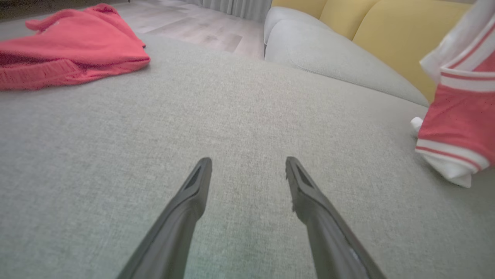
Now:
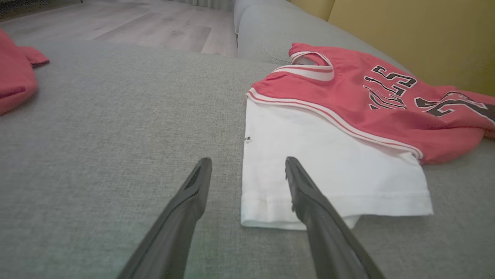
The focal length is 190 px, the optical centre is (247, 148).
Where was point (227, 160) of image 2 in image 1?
[266, 114]
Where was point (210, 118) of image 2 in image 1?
[255, 92]
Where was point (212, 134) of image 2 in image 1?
[257, 101]
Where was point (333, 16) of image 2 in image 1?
[358, 36]
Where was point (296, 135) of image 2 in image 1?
[309, 109]
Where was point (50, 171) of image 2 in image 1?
[171, 103]
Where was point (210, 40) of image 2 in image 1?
[240, 47]
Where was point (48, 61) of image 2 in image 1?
[145, 46]
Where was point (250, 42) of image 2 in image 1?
[279, 51]
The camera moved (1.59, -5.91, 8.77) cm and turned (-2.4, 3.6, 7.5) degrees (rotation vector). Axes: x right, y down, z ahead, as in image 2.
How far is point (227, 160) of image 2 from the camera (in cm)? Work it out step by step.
Match in image 1: (266, 114)
Lens distortion: small
With the camera's turn undone = (266, 114) rotated by (2.4, -3.6, -7.5) degrees = (249, 104)
Shift in y = 104 - 160 = -56 px
Pixels from centre = 104 - 148 = -44 px
Depth = (focal length * move down - pixels from centre * move ahead) / shift = (190 * (-5.91) - (-44) * 8.77) / (-56) = (-1122.9 - (-385.88)) / (-56) = -737.02 / (-56) = 13.2 cm
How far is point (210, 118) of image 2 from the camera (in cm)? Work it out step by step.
Match in image 1: (255, 92)
Lens distortion: small
With the camera's turn undone = (255, 92) rotated by (2.4, -3.6, -7.5) degrees = (235, 83)
Shift in y = 83 - 118 = -35 px
Pixels from centre = 83 - 148 = -65 px
Depth = (focal length * move down - pixels from centre * move ahead) / shift = (190 * (-5.91) - (-65) * 8.77) / (-35) = (-1122.9 - (-570.05)) / (-35) = -552.85 / (-35) = 15.8 cm
